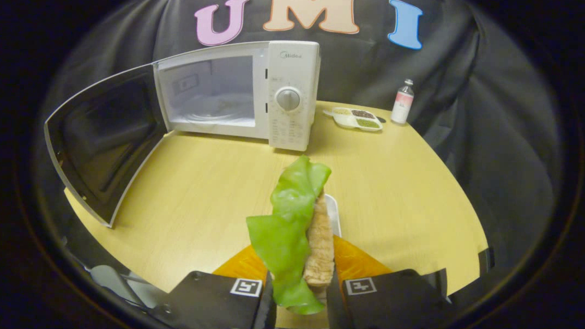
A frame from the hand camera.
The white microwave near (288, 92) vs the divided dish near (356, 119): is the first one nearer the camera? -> yes
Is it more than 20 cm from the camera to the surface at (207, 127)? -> yes
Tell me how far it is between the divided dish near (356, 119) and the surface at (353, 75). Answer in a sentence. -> The actual distance between the divided dish near (356, 119) and the surface at (353, 75) is close to 24.2 cm.
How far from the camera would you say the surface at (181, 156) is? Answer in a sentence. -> In this image, the depth of the surface at (181, 156) is roughly 38.0 cm.
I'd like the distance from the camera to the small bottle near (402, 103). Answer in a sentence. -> The small bottle near (402, 103) has a depth from the camera of 49.1 cm.
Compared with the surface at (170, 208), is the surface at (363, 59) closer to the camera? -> no
